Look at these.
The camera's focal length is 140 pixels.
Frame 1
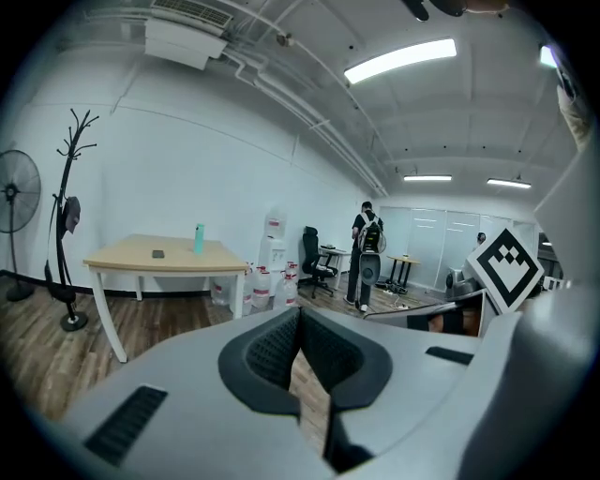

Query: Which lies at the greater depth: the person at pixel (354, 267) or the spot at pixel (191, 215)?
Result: the person at pixel (354, 267)
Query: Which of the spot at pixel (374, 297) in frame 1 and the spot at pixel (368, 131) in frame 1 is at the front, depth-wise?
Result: the spot at pixel (374, 297) in frame 1
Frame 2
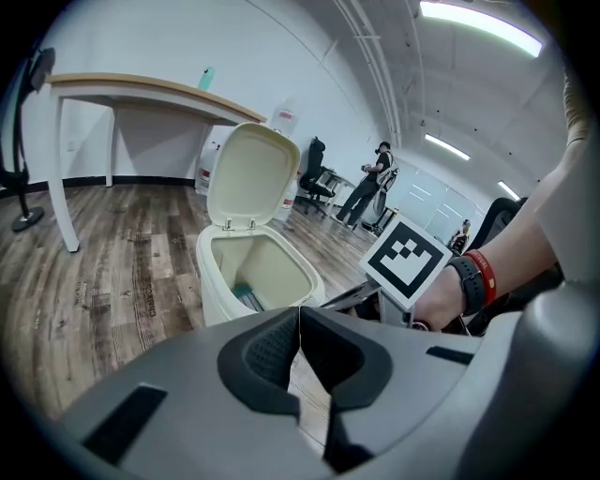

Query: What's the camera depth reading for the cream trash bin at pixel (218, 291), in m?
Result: ~0.21 meters
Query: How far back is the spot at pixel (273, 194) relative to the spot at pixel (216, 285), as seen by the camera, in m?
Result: ~0.17 meters
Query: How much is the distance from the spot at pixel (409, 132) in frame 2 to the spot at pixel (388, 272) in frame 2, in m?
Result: ~7.38 meters
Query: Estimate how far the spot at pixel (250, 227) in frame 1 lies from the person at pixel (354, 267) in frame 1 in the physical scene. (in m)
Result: ~2.00 meters
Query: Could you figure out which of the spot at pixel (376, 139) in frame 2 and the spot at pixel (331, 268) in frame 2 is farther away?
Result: the spot at pixel (376, 139) in frame 2
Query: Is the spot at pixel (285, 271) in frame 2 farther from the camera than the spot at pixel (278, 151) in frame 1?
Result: no
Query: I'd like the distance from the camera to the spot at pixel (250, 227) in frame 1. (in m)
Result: ~2.26 meters
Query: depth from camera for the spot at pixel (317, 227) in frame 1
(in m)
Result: ~3.42 meters
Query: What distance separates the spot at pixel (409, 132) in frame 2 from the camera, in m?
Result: ~4.25 meters
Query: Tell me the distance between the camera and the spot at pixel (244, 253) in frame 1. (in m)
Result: ~2.22 meters
